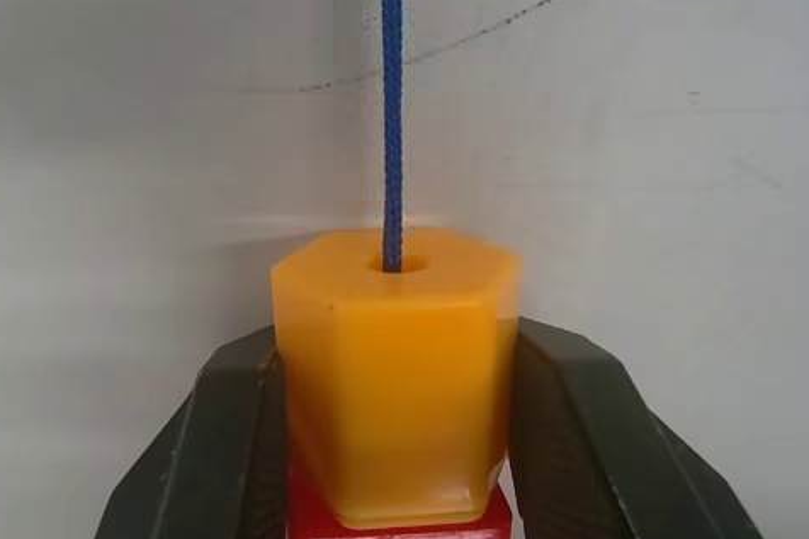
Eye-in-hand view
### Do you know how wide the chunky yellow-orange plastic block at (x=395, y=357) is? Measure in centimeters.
2.8

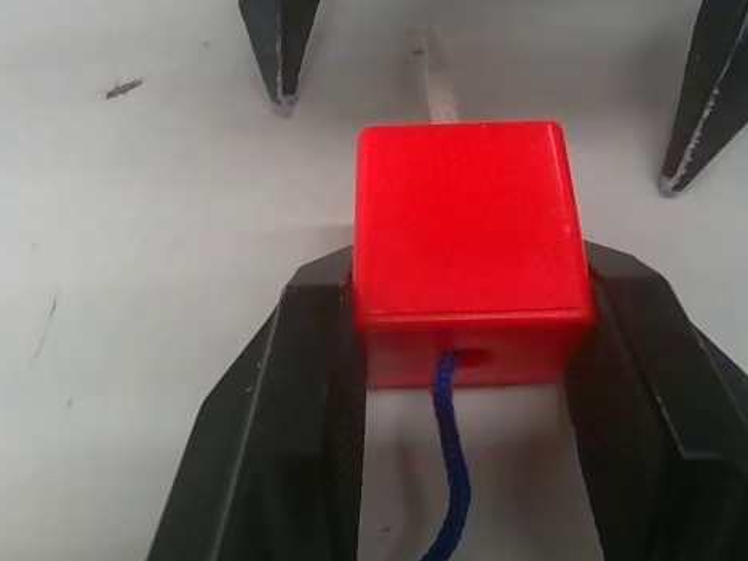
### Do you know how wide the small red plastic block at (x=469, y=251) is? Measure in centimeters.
2.9

